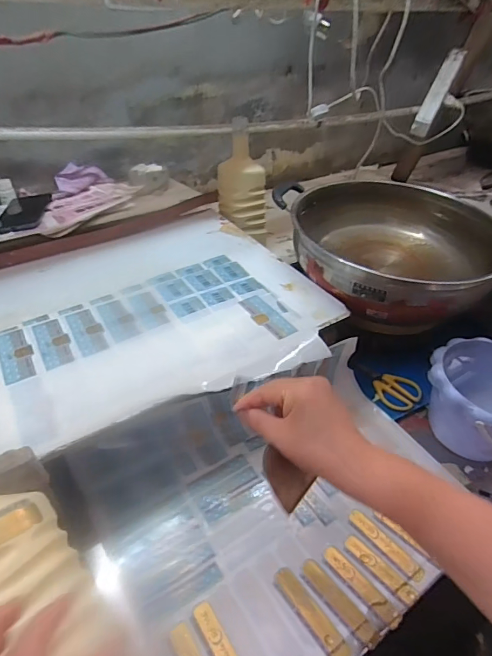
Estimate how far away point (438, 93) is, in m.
0.825
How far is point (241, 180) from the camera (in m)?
0.765
